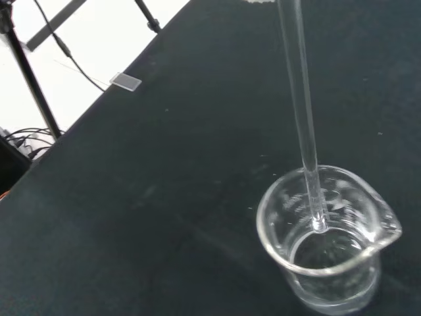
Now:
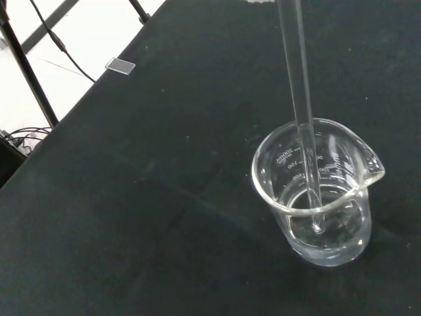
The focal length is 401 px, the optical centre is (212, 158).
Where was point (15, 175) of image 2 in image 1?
[11, 191]
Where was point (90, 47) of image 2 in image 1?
[96, 47]
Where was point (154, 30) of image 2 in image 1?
[162, 45]
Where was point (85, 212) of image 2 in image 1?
[81, 237]
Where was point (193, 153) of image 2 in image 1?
[195, 180]
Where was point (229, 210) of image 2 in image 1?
[231, 246]
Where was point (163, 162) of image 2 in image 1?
[164, 188]
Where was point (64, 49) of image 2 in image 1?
[69, 55]
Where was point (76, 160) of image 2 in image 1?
[74, 180]
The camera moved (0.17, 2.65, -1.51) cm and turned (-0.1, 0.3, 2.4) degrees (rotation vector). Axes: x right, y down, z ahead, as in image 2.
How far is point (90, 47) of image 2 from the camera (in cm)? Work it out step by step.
In image 1: (96, 47)
Lens distortion: small
With the camera's turn undone = (96, 47) rotated by (0.1, -0.3, -2.4) degrees = (89, 51)
Shift in y = 51 - 47 = 4 px, too small to triangulate
Depth ~ 200.9 cm
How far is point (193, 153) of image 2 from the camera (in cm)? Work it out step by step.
In image 1: (195, 180)
Lens distortion: small
With the camera's turn undone = (195, 180) rotated by (0.1, -0.3, -2.4) degrees = (194, 180)
Shift in y = 180 - 153 = 27 px
Pixels from centre = 180 - 158 = 22 px
Depth = (focal length * move down - pixels from centre * move ahead) / shift = (401 * 2.65 - 22 * (-1.51)) / 27 = (1062.65 - (-33.22)) / 27 = 1095.87 / 27 = 40.6 cm
